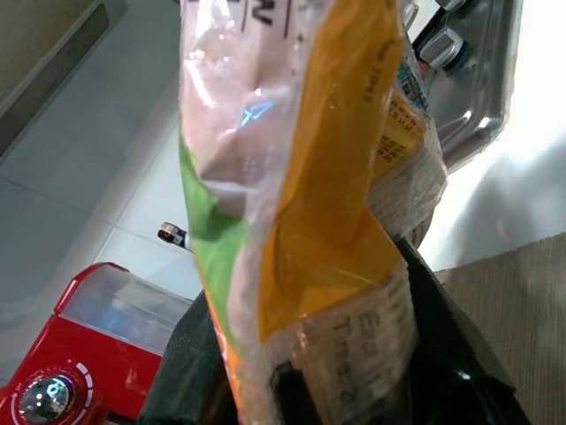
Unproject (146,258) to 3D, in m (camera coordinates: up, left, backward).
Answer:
(-0.074, 0.248, -0.646)

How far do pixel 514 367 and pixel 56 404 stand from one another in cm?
41.8

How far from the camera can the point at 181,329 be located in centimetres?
6.7

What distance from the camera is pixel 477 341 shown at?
0.207 feet

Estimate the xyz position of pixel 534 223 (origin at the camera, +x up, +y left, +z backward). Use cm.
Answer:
(-0.3, -11.6, -16.4)

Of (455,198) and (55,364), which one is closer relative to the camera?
(455,198)

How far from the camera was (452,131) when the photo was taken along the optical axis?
0.26 metres

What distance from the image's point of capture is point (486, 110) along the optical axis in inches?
9.30

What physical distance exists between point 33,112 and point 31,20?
15.9 centimetres

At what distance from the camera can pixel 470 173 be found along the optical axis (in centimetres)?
23.6

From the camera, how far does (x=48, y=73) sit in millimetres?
669

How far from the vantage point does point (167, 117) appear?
749mm

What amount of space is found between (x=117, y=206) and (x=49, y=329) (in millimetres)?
306

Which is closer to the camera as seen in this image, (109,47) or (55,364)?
(55,364)

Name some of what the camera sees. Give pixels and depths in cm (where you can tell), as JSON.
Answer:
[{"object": "packet", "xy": [302, 221]}, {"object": "hob", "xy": [483, 79], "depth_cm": 25.4}]

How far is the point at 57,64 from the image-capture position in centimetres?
68.1

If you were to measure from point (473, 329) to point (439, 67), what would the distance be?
299 millimetres

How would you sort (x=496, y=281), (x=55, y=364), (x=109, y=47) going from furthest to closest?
1. (x=109, y=47)
2. (x=55, y=364)
3. (x=496, y=281)
